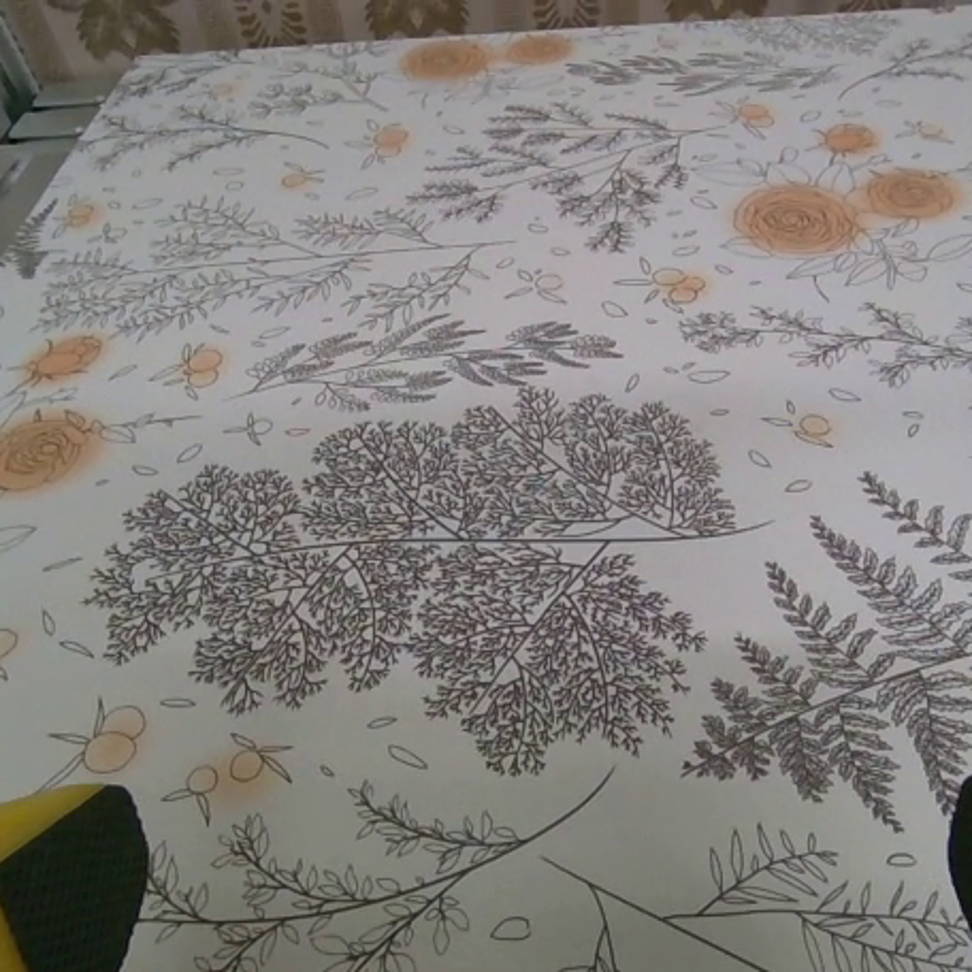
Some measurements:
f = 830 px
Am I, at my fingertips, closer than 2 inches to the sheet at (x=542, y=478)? no
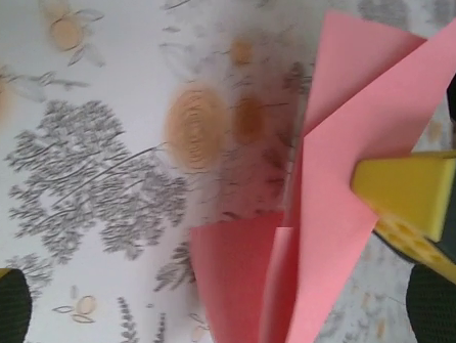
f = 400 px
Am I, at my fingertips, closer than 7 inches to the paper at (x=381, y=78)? yes
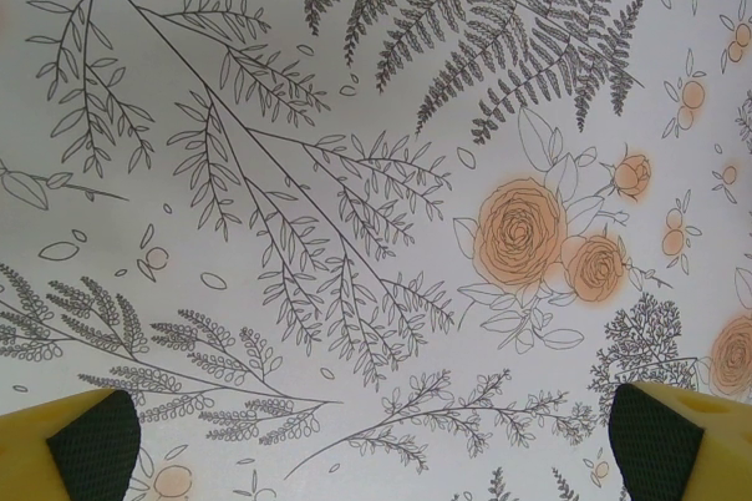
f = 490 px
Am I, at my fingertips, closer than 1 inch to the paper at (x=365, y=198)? no
